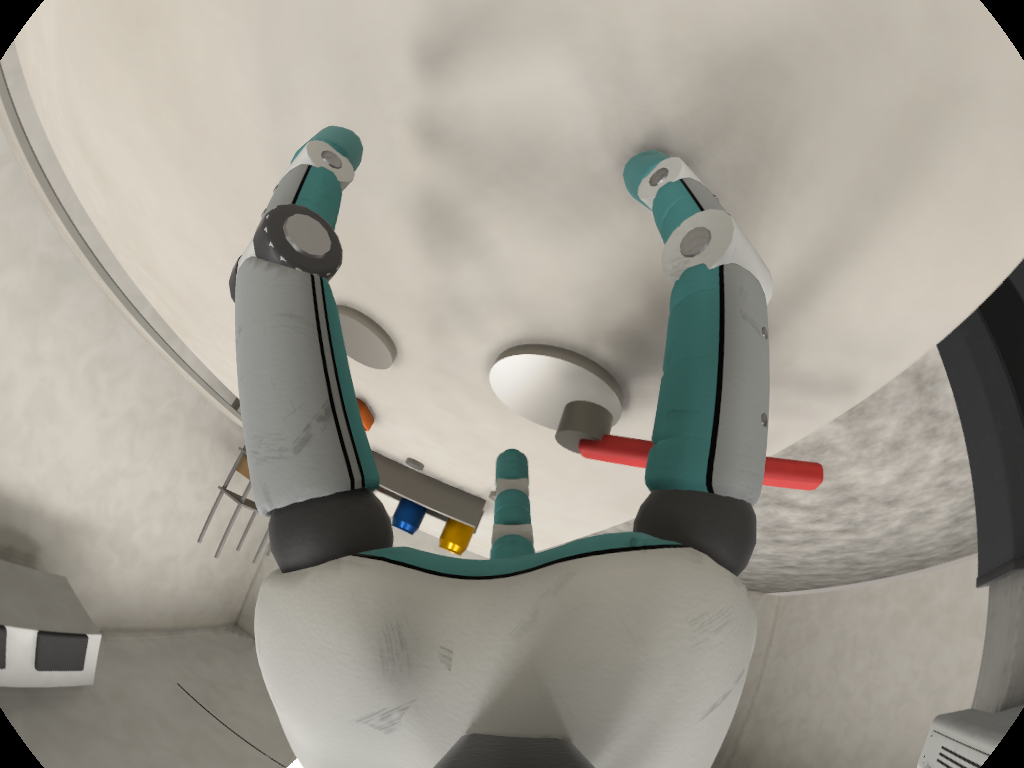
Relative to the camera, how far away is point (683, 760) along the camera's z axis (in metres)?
0.020

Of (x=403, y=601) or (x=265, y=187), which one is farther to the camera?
(x=265, y=187)

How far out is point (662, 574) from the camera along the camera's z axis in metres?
0.031

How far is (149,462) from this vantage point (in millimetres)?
2490

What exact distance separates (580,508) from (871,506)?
2872mm

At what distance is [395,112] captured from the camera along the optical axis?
0.365ft

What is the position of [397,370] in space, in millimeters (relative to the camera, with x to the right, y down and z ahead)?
(-99, -12, 307)

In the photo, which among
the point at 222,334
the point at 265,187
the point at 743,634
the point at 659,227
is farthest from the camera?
the point at 222,334

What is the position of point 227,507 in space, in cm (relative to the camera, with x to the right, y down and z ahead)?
(-415.2, 180.2, 398.0)

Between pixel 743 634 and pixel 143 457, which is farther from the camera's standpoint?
pixel 143 457

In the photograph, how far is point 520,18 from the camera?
0.233ft

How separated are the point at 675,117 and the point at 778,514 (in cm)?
315.8

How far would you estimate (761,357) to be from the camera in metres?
0.047

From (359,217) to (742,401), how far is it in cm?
19.0

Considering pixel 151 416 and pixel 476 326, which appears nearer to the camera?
pixel 476 326

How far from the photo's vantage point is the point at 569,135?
0.103m

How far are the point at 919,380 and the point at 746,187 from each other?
5.687 ft

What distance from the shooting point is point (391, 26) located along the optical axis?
0.079m

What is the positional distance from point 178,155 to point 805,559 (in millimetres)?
5177

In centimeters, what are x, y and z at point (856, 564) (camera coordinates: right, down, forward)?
(428.5, 224.5, 267.8)

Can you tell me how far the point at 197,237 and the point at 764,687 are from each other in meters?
9.298

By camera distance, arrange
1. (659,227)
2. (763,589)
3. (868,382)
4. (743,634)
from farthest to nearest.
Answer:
(763,589)
(868,382)
(659,227)
(743,634)

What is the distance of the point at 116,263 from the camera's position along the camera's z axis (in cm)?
162.0
